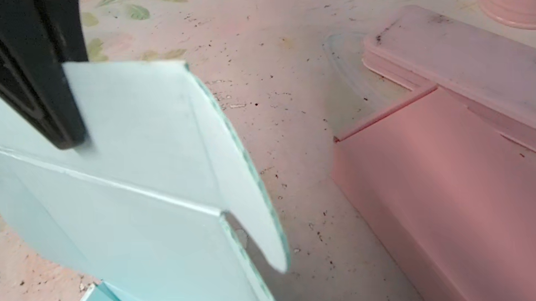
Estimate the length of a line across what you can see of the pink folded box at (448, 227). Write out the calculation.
Real size ≈ 10.8 cm
Opposite edges: (398, 266), (531, 165)
Size in the image = √((531 - 398)² + (266 - 165)²) = 167 px
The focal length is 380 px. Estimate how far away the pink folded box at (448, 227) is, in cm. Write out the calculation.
Depth = focal length · real size / size in the image = 380 · 10.8 / 167 = 24.6 cm
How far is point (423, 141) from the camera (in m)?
0.27
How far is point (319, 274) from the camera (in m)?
0.26
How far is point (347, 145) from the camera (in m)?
0.28
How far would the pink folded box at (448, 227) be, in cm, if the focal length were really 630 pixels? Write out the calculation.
Depth = focal length · real size / size in the image = 630 · 10.8 / 167 = 40.7 cm
